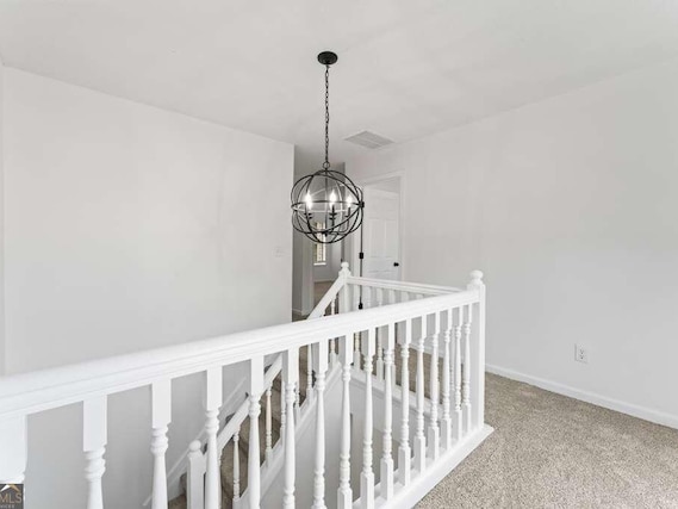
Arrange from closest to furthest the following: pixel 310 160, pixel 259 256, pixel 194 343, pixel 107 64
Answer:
pixel 194 343
pixel 107 64
pixel 259 256
pixel 310 160

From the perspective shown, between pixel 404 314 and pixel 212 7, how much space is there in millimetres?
1780

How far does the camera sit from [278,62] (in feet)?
6.93

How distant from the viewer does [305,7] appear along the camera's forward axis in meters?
1.64

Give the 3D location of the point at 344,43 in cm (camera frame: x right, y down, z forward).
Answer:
(3, -124, 192)

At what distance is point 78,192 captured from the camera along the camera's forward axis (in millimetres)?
2365

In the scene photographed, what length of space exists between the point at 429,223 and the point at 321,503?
2812 millimetres

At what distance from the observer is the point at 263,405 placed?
287cm

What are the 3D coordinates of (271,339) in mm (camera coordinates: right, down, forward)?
(-202, 249, 956)

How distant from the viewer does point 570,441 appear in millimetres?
1960

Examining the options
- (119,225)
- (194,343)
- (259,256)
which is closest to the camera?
(194,343)

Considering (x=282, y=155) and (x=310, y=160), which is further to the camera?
(x=310, y=160)

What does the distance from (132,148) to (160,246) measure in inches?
32.3

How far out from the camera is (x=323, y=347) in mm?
1106

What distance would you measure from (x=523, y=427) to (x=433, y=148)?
2.57m

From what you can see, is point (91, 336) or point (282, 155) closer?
point (91, 336)

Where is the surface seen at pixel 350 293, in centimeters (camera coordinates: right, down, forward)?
(9, 33, 272)

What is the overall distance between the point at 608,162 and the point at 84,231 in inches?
152

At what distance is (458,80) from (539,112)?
84cm

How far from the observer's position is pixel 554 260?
104 inches

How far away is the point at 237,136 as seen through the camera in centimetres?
326

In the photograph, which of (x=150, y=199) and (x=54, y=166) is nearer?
(x=54, y=166)

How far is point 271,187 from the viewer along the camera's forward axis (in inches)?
140
